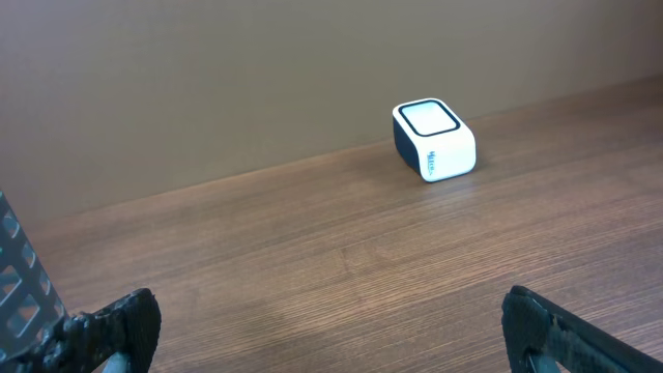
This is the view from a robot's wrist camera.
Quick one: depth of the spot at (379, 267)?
About 14.1in.

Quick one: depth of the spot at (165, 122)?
About 21.9in.

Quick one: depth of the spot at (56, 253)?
About 19.1in.

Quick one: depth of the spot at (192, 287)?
About 14.9in.

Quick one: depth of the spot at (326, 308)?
About 12.7in.

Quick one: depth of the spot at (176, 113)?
About 21.8in.

